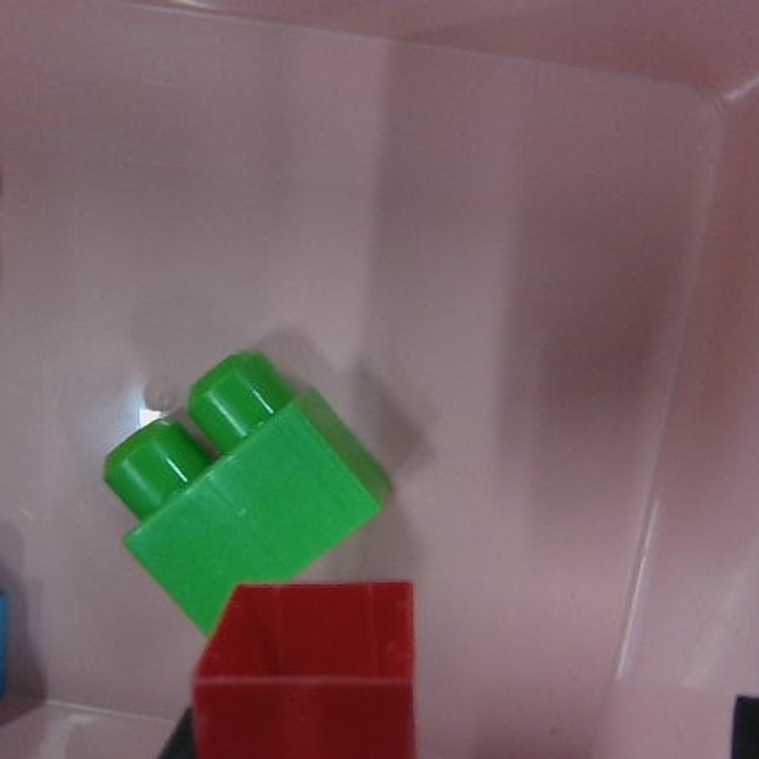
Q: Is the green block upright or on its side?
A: on its side
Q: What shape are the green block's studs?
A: short, rounded cylinders
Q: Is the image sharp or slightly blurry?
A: blurry
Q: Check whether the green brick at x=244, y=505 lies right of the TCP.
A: Nope
